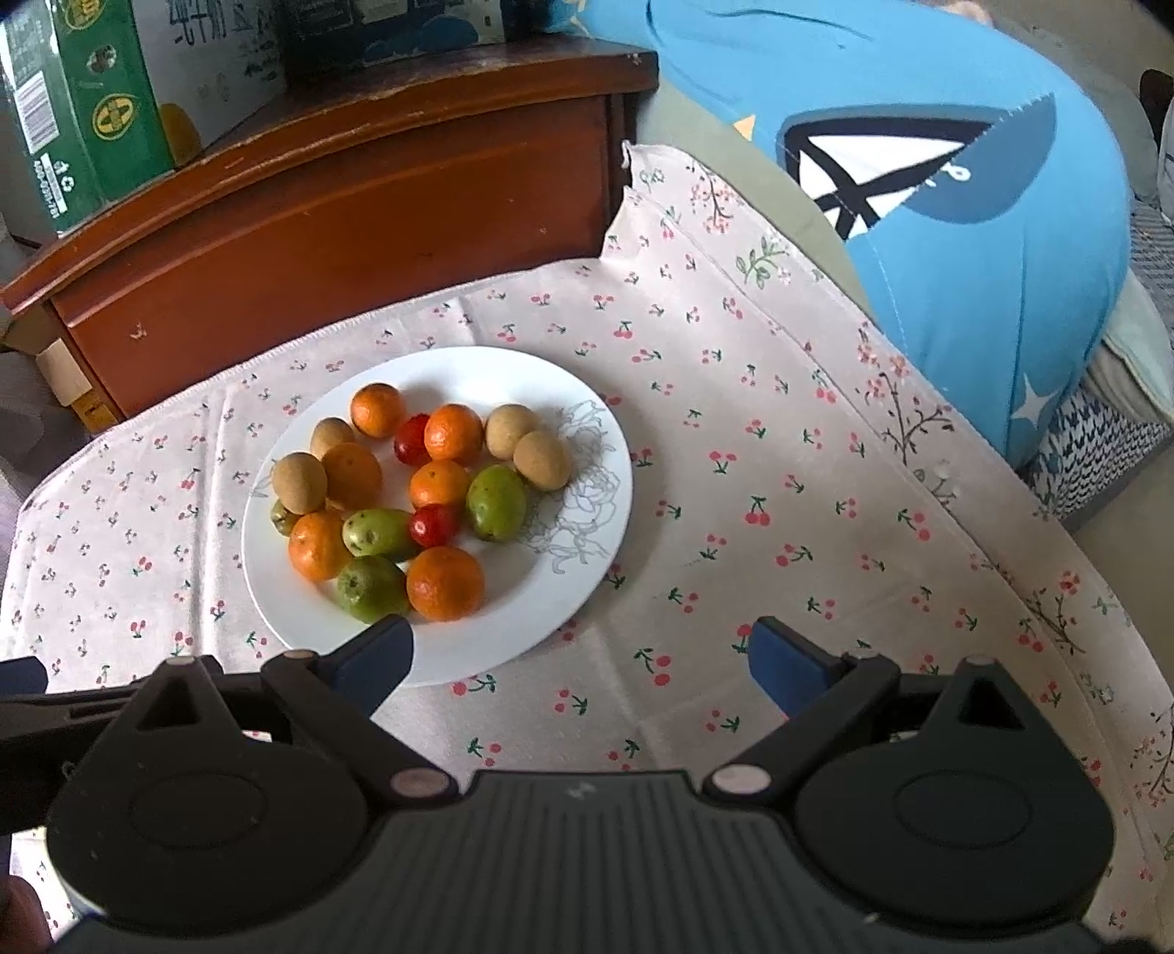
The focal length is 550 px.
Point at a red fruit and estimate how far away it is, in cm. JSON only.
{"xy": [434, 525], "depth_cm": 22.5}
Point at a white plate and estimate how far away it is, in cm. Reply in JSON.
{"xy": [540, 577], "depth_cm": 23.3}
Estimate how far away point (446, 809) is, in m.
0.051
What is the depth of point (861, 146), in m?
0.165
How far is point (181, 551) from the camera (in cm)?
26.0
